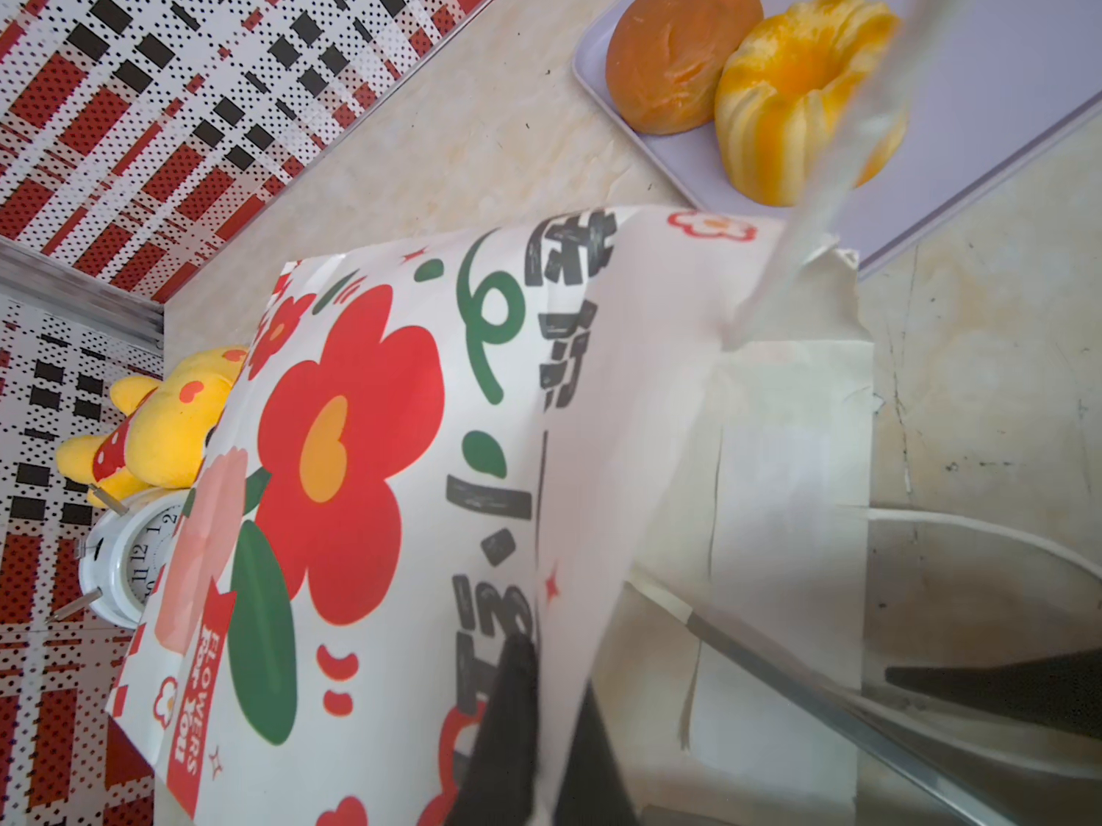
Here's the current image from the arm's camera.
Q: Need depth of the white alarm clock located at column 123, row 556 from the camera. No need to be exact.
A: 29cm
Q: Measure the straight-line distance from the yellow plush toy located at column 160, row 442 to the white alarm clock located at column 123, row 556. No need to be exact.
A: 7cm
